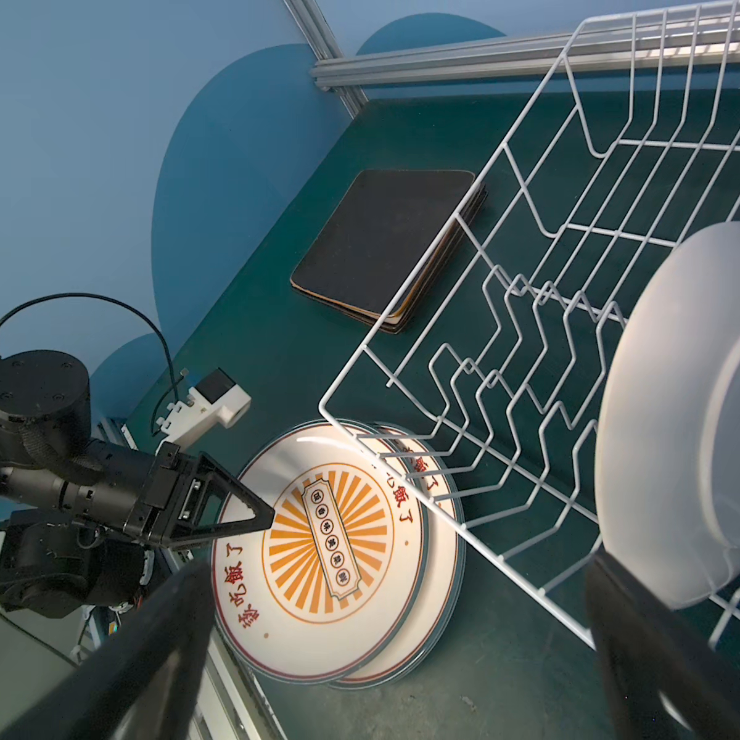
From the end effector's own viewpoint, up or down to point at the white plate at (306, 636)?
Down.
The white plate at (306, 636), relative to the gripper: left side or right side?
Left.
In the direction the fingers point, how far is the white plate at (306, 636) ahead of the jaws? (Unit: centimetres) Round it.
14 centimetres.
